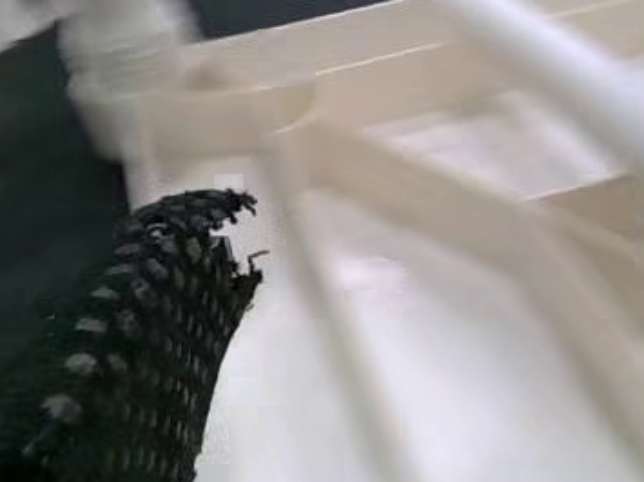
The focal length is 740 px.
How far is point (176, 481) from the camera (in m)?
0.07
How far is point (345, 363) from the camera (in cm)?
22.7
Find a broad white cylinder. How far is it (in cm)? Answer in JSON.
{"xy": [566, 75], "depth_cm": 23.1}
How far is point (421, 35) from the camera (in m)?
0.32
